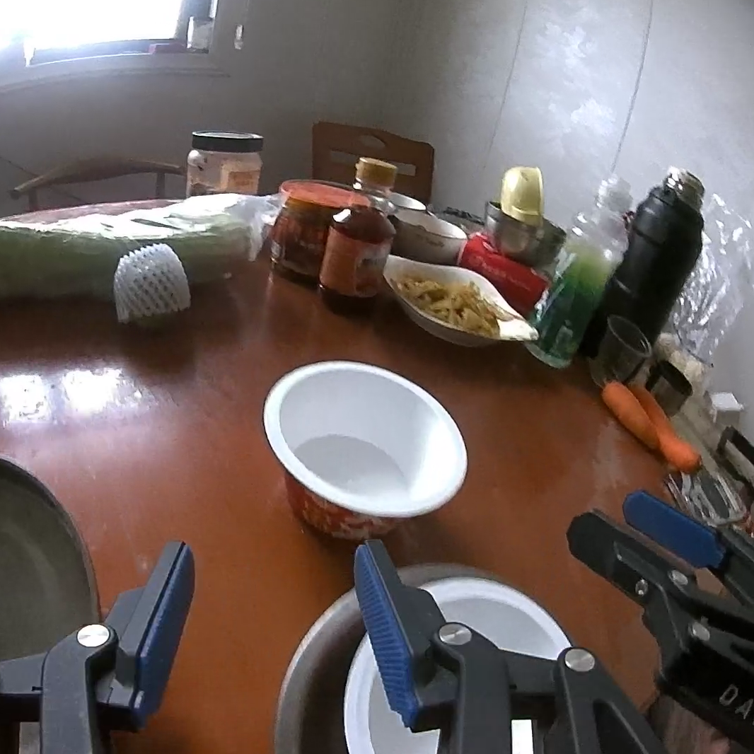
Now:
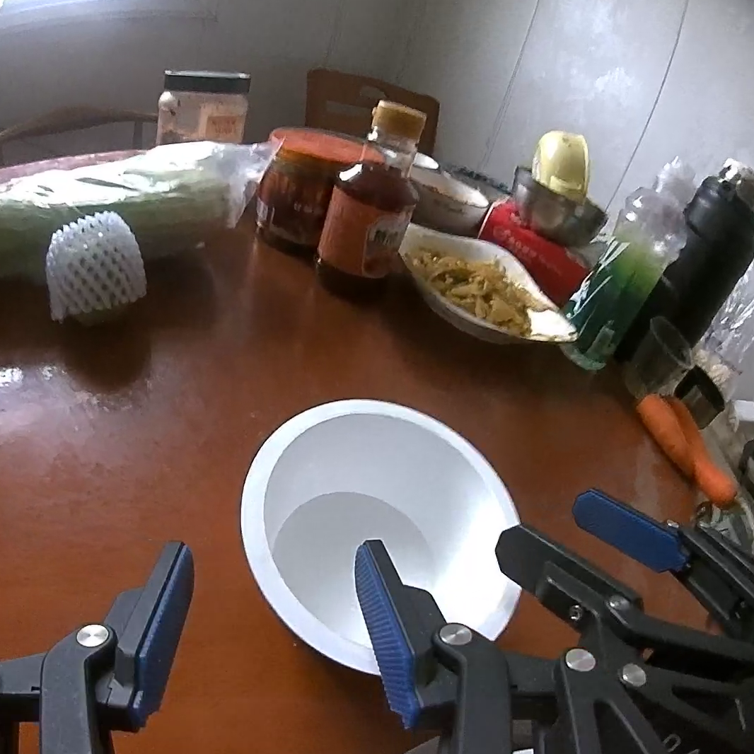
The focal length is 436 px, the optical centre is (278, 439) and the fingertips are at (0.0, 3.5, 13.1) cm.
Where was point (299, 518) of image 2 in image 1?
[303, 452]
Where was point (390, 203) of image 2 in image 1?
[372, 237]
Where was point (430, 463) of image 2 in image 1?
[399, 410]
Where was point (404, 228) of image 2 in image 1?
[385, 257]
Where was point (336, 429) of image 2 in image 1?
[327, 383]
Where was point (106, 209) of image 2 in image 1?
[160, 242]
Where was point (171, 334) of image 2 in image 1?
[208, 339]
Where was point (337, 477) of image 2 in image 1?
[329, 422]
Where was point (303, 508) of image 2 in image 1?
[304, 446]
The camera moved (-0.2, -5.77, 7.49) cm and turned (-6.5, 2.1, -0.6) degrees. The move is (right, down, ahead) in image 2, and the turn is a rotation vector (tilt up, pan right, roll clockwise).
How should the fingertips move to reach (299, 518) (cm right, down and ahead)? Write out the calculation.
Same point in image 1: (303, 452)
Lens distortion: small
Corrected for the turn = (303, 452) rotated by (6.5, -2.1, 0.6) degrees = (287, 403)
Parallax in y = 403 - 518 = -115 px
Pixels from centre = 403 - 439 = -36 px
Depth = (focal length · move down - pixels from centre · move ahead) / parallax = (436 · (-5.77) - (-36) · 7.49) / (-115) = (-2515.72 - (-269.64)) / (-115) = -2246.08 / (-115) = 19.5 cm
Right of the camera = (x - centre x) · depth / focal length = (299 - 278) · 19.5 / 436 = 0.9 cm
Down from the camera = (y - centre y) · depth / focal length = (518 - 439) · 19.5 / 436 = 3.5 cm
From the fingertips = (right, down, depth) - fingertips = (0.9, 3.5, 19.5) - (0.0, 3.5, 13.1) = (0.9, 0.0, 6.4) cm
Between the fingers? no
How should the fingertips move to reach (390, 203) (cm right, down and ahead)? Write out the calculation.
Same point in image 1: (372, 237)
Lens distortion: too large to triangulate
Depth ≈ 26.2 cm
Right of the camera ≈ 7.7 cm
Down from the camera ≈ -16.3 cm
From the fingertips = (right, down, depth) - fingertips = (7.7, -16.3, 26.2) - (0.0, 3.5, 13.1) = (7.7, -19.8, 13.1) cm
Between the fingers? no
